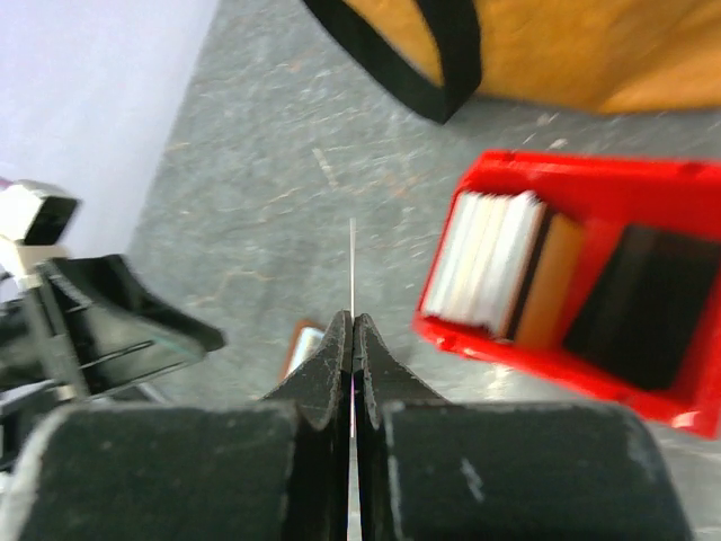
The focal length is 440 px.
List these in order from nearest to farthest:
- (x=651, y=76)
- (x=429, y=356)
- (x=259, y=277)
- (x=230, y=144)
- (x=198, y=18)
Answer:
(x=651, y=76), (x=429, y=356), (x=259, y=277), (x=230, y=144), (x=198, y=18)

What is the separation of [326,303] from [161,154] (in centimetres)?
45.2

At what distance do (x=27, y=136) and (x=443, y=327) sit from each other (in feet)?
2.151

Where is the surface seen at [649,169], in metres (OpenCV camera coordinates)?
(0.142, -0.050, 0.213)

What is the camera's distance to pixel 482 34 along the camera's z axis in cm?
26.2

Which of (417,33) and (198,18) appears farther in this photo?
(198,18)

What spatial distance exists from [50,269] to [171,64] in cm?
56.5

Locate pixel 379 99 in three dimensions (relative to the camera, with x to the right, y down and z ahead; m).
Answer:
(0.021, -0.173, 0.442)

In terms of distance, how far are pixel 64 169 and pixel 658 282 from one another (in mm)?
747

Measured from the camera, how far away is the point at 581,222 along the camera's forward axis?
296 mm

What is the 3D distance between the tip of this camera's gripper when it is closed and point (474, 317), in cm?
14.3

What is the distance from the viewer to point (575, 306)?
0.943 ft

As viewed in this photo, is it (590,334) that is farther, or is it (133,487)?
(590,334)

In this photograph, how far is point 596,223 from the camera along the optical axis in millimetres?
291

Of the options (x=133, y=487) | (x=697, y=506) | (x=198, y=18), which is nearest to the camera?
(x=133, y=487)

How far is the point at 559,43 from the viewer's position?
25.4cm

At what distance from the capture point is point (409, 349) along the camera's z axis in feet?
1.166

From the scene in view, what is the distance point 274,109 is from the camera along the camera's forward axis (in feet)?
1.783

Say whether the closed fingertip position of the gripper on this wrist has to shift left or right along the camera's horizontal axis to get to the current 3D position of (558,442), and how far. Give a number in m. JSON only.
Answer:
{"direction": "right", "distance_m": 0.017}

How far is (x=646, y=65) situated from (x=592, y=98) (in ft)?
0.107

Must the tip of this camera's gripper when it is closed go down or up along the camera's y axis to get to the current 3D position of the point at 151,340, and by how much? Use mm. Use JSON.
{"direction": "down", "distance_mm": 29}

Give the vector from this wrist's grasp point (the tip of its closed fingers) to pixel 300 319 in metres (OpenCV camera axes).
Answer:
(-0.055, 0.029, 0.285)

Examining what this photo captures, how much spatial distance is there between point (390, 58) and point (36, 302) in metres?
0.316

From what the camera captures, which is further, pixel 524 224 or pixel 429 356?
pixel 429 356

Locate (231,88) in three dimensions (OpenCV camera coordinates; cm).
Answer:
(-17.9, -25.8, 61.7)

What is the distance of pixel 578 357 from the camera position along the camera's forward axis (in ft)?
0.898

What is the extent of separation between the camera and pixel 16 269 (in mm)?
295
